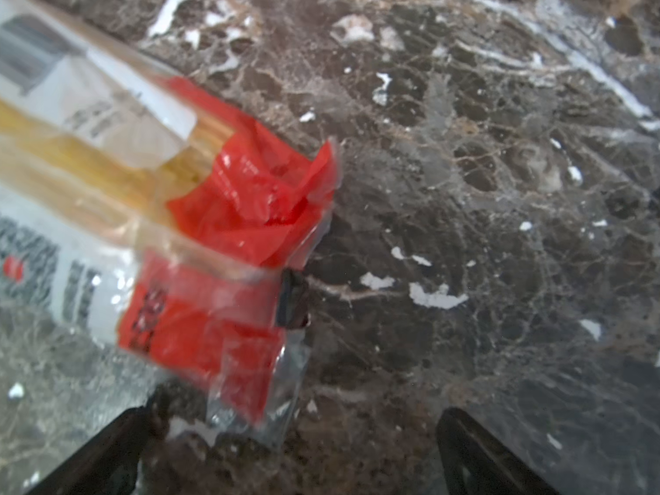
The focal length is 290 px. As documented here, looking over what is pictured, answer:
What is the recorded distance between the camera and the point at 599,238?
124 mm

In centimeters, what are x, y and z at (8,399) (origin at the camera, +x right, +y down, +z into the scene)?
(-10.7, 4.7, 8.3)

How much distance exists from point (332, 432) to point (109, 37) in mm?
160

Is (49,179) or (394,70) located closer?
(49,179)

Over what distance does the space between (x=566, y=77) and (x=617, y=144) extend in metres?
0.031

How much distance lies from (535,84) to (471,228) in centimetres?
6.2

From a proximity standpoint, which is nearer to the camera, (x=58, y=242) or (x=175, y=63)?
(x=58, y=242)

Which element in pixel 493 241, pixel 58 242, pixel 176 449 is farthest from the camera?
pixel 493 241

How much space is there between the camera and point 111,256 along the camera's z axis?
6.5cm

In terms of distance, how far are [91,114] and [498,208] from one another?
13.7 centimetres

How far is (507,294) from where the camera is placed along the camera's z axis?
0.116 metres

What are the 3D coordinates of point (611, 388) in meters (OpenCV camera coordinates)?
(0.098, 0.047, 0.117)

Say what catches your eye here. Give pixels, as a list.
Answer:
- red-ended bag (238, 202)

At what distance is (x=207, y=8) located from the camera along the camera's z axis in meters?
0.113

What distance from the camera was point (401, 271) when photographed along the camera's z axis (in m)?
0.110

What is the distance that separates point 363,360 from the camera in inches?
4.08

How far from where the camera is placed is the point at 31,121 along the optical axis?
67 mm

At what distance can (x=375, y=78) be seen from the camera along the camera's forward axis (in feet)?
0.392
